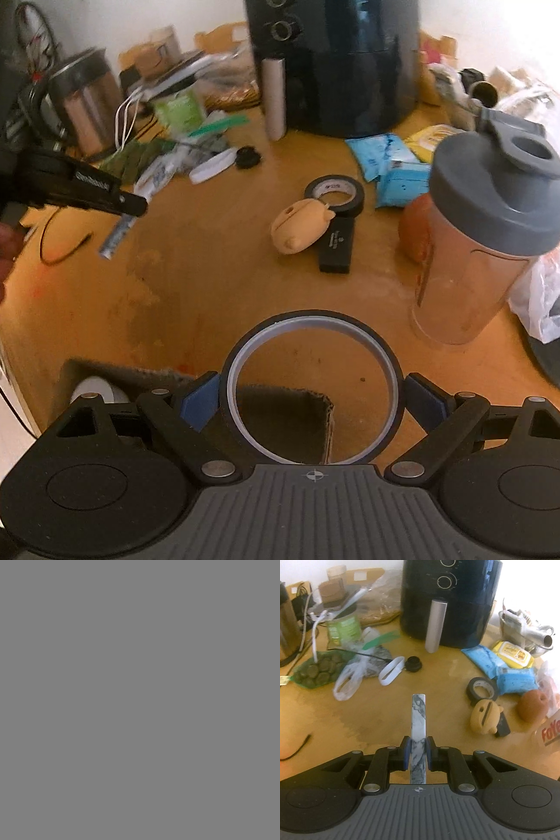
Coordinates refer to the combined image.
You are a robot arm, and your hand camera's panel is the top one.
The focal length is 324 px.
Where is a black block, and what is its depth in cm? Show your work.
Pixel: (338, 246)
Edge pixels: (318, 243), (352, 246)
Apparent size = √((352 − 318)² + (246 − 243)²) = 34 px
Actual size ≈ 3.5 cm
Distance = focal length × actual size ÷ apparent size = 324 × 3.5 ÷ 34 = 33.4 cm
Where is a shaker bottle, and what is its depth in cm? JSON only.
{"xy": [486, 237], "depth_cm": 14.4}
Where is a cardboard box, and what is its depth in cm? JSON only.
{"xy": [284, 414], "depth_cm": 24.4}
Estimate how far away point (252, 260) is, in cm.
35.2
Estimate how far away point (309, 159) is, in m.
0.446
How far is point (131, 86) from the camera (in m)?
0.414
